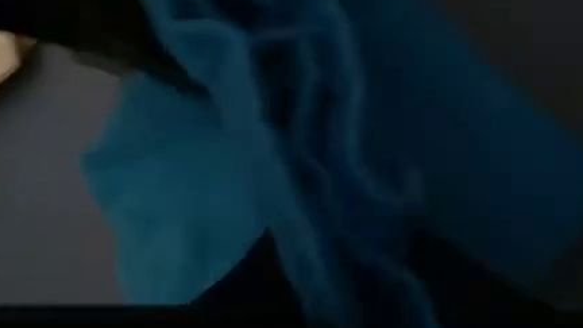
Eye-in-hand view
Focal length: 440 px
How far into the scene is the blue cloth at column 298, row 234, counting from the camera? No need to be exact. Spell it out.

eight centimetres

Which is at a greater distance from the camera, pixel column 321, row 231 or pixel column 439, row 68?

pixel column 439, row 68

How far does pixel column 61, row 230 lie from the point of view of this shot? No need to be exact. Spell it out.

twenty-three centimetres

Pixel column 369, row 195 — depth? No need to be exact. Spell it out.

ten centimetres

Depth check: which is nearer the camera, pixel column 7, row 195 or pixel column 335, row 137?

pixel column 335, row 137

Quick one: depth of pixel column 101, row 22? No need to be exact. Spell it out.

eleven centimetres

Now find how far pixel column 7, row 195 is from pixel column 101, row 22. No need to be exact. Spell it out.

nineteen centimetres

